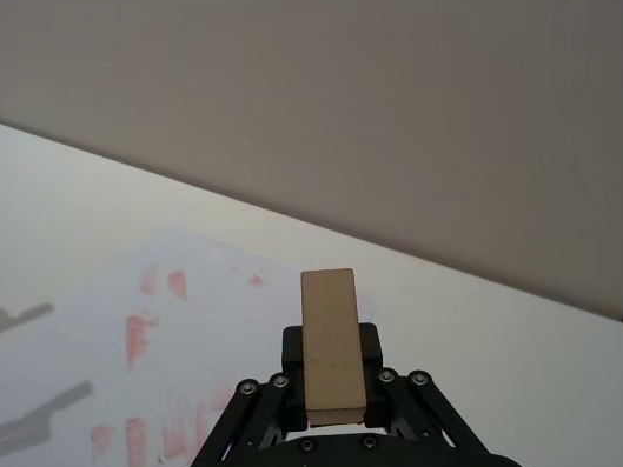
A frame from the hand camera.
straight-line distance the paper at column 165, row 326 to pixel column 569, row 261	323 millimeters.
shallower of the paper at column 165, row 326 and the stamp at column 331, row 345	The stamp.
pixel column 205, row 355 observed depth	320 millimeters.
how much farther pixel column 181, row 95 is than pixel column 600, row 366	128 millimeters.
spatial distance pixel column 545, row 262 to pixel column 205, row 355	283 millimeters.
pixel column 438, row 115 distance from viewpoint	363 millimeters.
